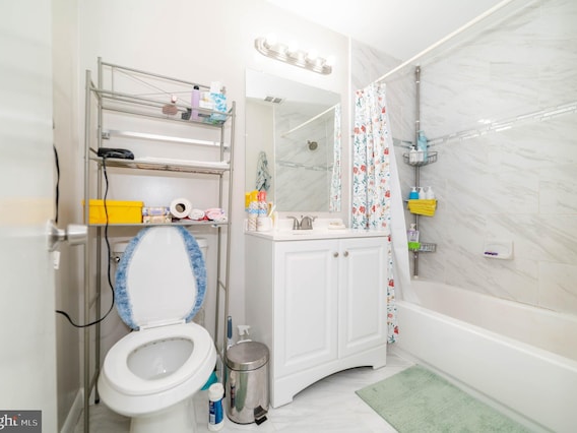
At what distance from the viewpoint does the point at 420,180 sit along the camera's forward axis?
8.45 feet

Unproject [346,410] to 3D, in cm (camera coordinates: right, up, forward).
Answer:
(32, -107, 140)

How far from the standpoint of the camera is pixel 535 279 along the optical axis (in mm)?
1757

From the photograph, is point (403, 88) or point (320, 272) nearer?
point (320, 272)

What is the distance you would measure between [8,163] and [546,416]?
204 cm

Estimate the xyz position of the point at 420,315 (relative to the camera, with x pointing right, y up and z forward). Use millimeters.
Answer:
(921, -691, 1762)

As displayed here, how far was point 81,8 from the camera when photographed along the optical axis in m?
1.43

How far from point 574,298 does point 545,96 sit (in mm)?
1359

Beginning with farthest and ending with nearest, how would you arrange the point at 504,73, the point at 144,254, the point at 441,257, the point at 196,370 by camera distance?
the point at 441,257
the point at 504,73
the point at 144,254
the point at 196,370

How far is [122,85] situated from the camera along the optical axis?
1510 millimetres

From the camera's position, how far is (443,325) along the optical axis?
63.0 inches

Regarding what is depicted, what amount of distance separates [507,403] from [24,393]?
191 centimetres

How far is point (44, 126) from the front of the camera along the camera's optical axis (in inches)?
20.8

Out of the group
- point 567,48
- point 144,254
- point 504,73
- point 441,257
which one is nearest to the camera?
point 144,254

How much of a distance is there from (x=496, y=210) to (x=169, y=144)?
95.7 inches

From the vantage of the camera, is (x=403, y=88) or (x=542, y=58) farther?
(x=403, y=88)

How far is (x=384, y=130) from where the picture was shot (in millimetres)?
1991

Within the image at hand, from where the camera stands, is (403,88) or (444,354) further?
(403,88)

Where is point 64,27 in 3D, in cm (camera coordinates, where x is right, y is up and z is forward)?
(-108, 91, 128)

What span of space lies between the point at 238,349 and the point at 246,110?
5.08ft

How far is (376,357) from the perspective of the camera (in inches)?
68.9

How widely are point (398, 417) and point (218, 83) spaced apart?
2102 millimetres

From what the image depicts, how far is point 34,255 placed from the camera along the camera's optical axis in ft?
1.46
